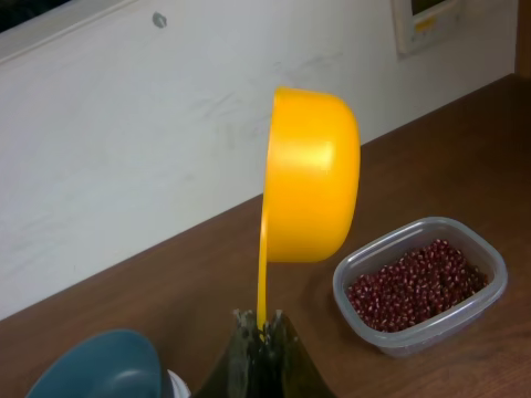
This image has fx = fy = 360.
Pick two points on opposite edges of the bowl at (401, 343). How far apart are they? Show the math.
True span ≈ 16.3 cm
Opposite edges: (348, 323), (490, 245)
Span in pixels = √((490 - 348)² + (323 - 245)²) = 162 px
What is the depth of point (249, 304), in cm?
50.3
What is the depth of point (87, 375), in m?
0.409
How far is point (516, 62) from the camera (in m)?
0.701
